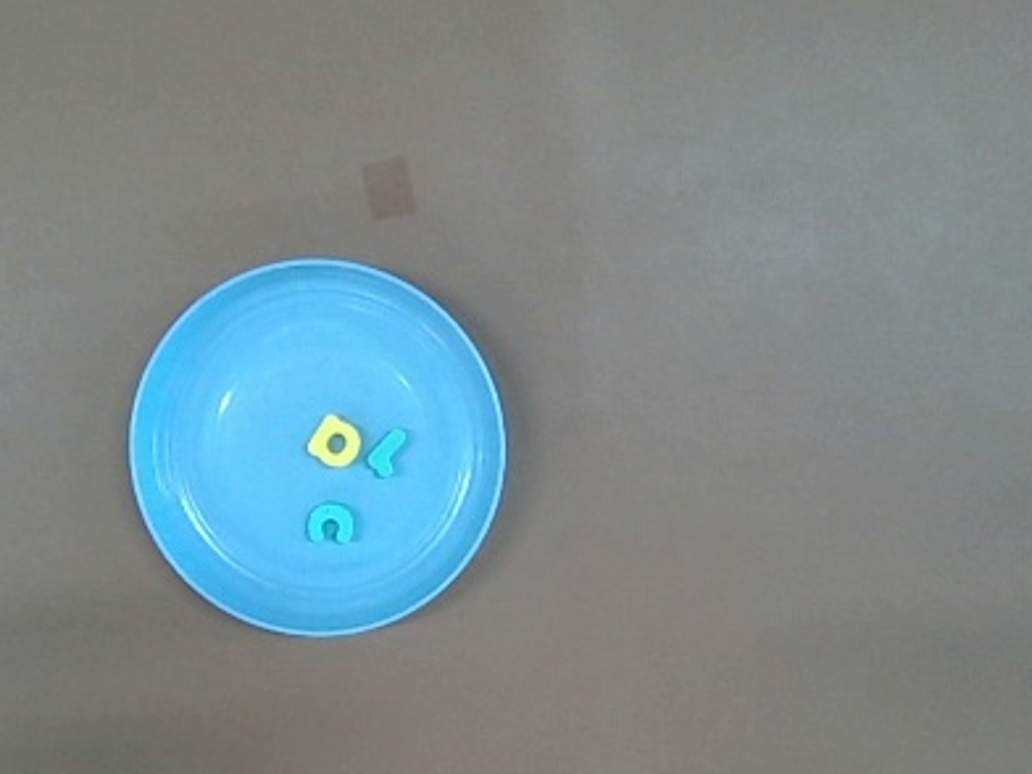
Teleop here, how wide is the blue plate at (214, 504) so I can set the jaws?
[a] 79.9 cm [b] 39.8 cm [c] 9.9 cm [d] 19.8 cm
[d]

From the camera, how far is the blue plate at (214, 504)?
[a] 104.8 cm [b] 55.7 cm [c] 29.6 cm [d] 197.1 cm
[b]

